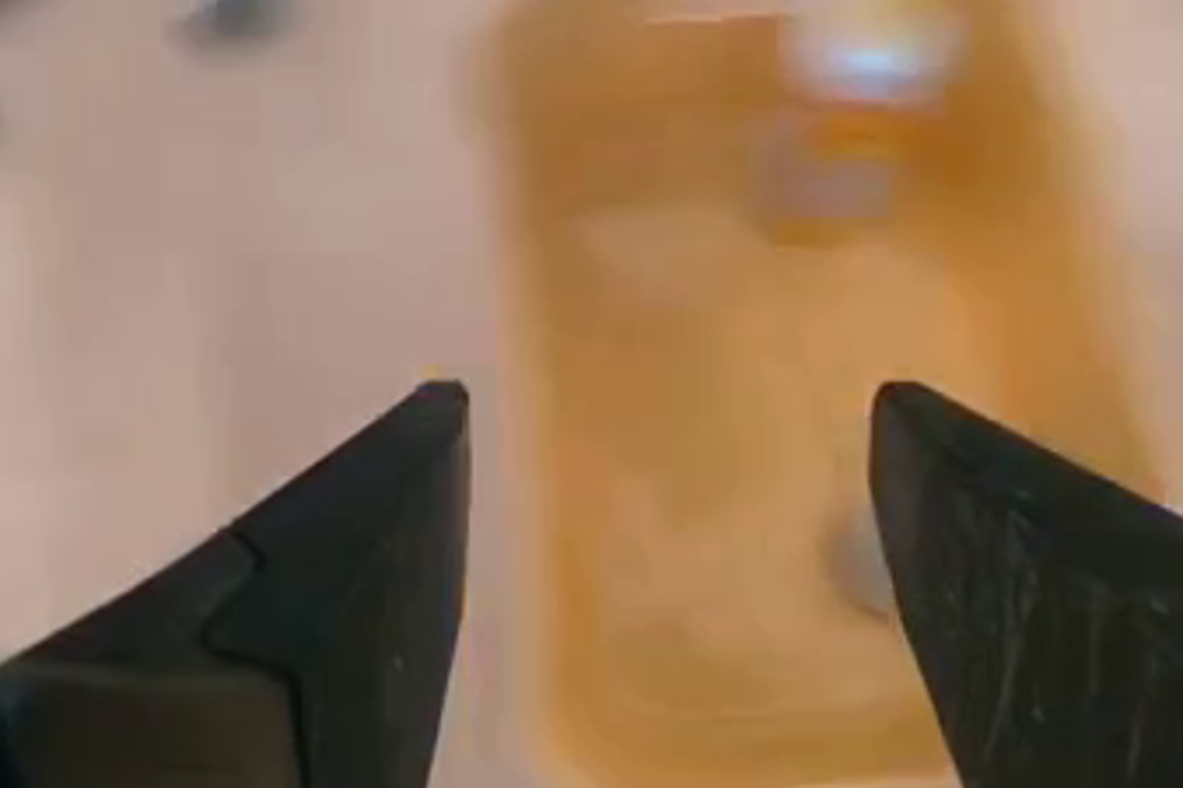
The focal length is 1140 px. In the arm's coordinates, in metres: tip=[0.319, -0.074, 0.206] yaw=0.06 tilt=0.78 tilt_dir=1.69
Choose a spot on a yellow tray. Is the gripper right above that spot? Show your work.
Yellow tray: pixel (729, 698)
Going straight down, the gripper lands at: (631, 651)
Gap right in the picture ≈ 0.025 m
Gap up in the picture ≈ -0.013 m
Picture right, in the arm's axes = (cos(yaw), sin(yaw)) = (cos(0.06), sin(0.06)) = (0.998, 0.060)
Picture up, in the arm's axes = (-sin(yaw), cos(yaw)) = (-0.060, 0.998)
Move = gap right × picture right + gap up × picture up = 0.025 × (0.998, 0.060) + (-0.013) × (-0.060, 0.998) = (0.026, -0.011) m
New position = tip + move = (0.319, -0.074) + (0.026, -0.011) = (0.345, -0.085) m
Distance to move = √(0.026² + (-0.011)²) = 0.028 m
Lined up (within 0.02 m)? 0.028 ≥ 0.02, so no
